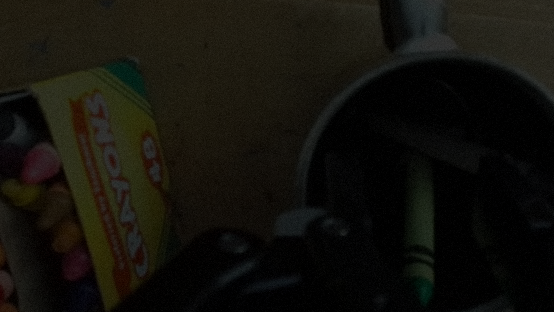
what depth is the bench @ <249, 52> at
25 centimeters.
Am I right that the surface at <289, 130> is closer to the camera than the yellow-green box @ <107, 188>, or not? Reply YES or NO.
NO.
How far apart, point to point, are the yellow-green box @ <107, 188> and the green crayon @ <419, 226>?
9 centimeters.
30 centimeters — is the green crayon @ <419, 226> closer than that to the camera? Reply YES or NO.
YES.
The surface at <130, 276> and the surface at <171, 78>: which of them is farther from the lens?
The surface at <171, 78>.
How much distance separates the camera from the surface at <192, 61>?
26 centimeters.
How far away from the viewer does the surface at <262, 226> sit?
27 centimeters.
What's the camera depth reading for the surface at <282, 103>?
26 centimeters.
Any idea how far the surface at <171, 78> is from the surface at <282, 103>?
4 centimeters.
